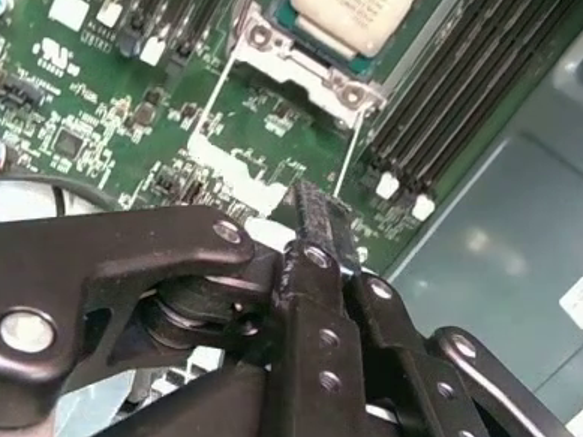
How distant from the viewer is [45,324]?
7.0cm

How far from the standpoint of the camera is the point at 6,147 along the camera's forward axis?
0.269 metres

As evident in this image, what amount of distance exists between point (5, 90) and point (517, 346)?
226mm

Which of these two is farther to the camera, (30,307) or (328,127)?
(328,127)

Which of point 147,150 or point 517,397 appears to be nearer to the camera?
point 517,397

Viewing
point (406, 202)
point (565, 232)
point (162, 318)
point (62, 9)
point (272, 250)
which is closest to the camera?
point (162, 318)

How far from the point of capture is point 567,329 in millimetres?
187

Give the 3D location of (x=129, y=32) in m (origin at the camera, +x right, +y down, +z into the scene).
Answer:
(-0.064, -0.073, 0.234)

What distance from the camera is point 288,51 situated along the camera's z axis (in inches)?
10.01

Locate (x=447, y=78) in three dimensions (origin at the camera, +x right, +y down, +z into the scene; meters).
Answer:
(0.068, -0.061, 0.265)

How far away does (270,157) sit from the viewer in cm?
27.9

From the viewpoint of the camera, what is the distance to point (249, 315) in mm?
114

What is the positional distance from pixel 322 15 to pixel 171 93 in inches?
2.89

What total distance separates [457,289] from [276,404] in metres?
0.190

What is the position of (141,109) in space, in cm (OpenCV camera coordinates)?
(-6.7, -4.8, 26.5)

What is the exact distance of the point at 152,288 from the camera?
0.107 metres

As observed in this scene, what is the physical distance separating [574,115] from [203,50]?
0.154 metres

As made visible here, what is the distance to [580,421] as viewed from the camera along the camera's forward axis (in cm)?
15.5

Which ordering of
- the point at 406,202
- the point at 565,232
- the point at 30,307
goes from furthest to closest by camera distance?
the point at 406,202, the point at 565,232, the point at 30,307

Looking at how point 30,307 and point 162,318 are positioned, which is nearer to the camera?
point 30,307

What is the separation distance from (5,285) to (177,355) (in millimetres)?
42

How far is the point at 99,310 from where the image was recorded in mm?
93

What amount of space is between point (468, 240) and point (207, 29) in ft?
0.473
